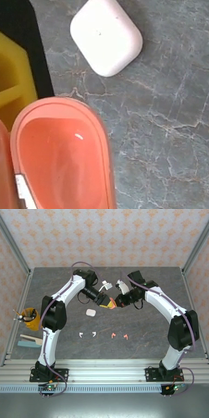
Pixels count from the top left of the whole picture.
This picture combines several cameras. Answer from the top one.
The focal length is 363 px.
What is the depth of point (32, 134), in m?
0.081
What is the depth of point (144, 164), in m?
0.260
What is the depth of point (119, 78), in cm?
27.5
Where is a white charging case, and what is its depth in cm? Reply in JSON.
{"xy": [106, 33], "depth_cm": 26.1}
